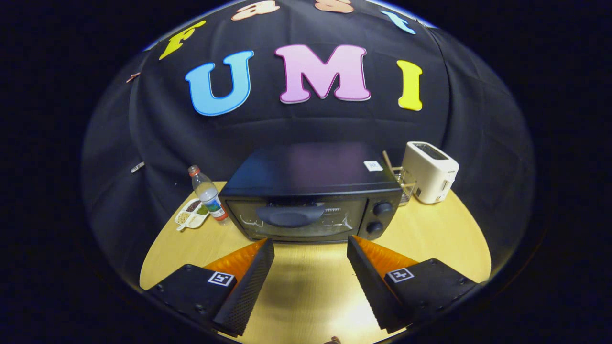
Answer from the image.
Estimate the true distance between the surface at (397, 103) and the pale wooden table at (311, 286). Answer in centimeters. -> They're about 79.5cm apart.
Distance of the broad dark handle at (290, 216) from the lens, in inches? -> Its depth is about 9.4in.
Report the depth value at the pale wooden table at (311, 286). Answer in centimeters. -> Close to 24.9cm.
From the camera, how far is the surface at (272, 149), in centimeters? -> It's roughly 40.2cm from the lens.
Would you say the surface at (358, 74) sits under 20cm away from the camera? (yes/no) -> no
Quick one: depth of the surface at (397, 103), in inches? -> That's 21.1in.
